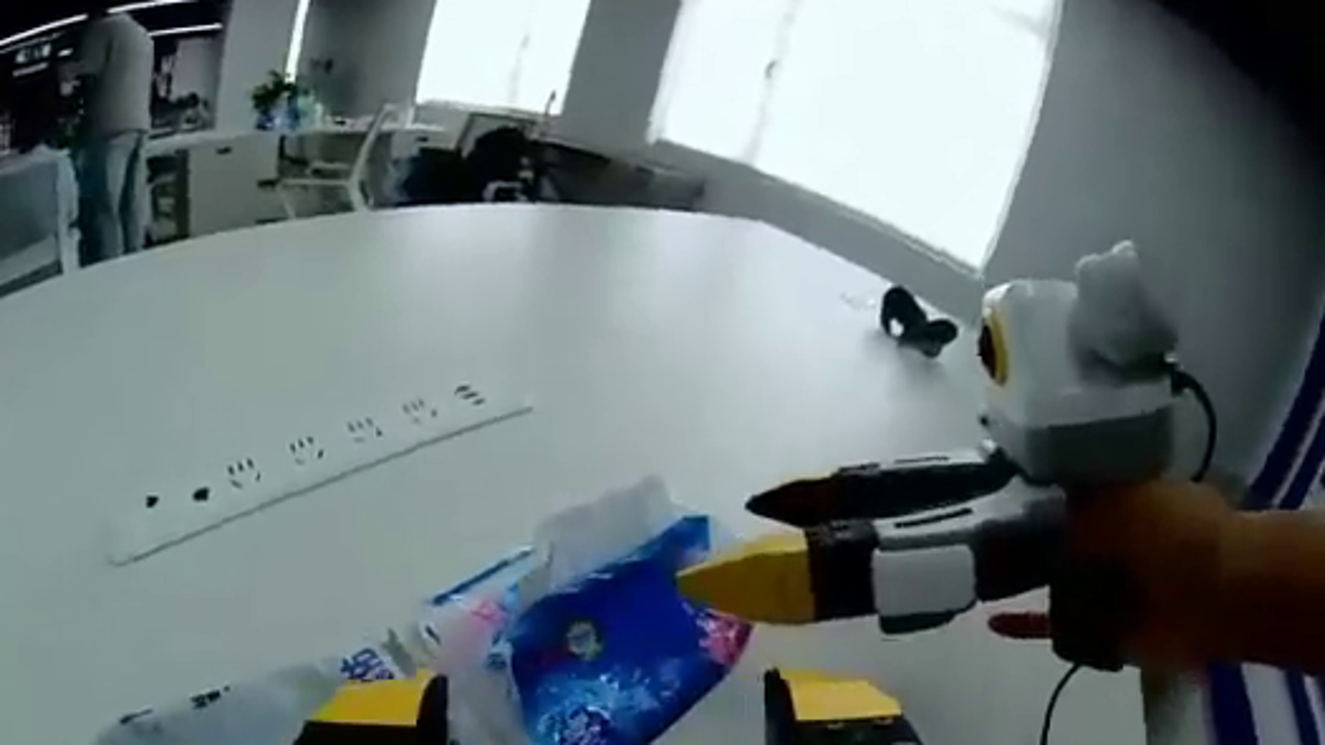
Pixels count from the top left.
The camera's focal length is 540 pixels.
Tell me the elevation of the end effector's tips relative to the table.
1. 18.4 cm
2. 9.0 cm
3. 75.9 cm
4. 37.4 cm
2. 9.0 cm
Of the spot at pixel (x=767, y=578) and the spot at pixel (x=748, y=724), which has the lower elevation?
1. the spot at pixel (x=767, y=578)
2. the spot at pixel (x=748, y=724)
2. the spot at pixel (x=748, y=724)
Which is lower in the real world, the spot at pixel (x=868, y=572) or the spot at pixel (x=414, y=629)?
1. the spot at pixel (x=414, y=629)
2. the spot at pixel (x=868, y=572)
1. the spot at pixel (x=414, y=629)
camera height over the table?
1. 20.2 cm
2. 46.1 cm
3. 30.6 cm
1. 20.2 cm
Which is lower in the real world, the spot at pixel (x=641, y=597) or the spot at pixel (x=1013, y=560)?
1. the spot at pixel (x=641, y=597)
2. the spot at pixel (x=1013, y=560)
1. the spot at pixel (x=641, y=597)
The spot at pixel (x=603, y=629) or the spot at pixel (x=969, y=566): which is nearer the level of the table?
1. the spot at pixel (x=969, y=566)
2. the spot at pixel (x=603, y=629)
2. the spot at pixel (x=603, y=629)
